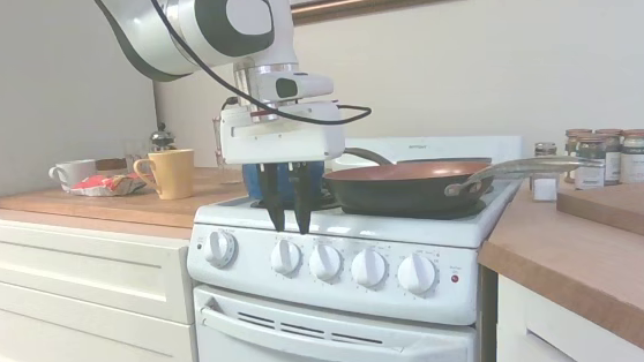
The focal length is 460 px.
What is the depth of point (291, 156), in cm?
58.9
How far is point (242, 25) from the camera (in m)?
0.495
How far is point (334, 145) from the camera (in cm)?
55.5
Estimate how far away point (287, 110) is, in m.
0.566
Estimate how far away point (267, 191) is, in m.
0.638
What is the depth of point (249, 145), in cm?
62.9
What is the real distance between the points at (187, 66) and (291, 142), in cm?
15.3
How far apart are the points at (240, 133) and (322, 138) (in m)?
0.148
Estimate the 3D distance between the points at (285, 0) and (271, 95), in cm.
12.4
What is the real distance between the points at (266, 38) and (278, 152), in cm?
14.8
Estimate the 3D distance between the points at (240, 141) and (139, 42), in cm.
18.1
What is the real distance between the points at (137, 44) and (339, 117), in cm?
25.0
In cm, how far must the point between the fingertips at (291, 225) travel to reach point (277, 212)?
2.7
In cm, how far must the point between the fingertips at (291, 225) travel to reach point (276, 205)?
3.5
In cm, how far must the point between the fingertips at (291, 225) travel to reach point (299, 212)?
3.7
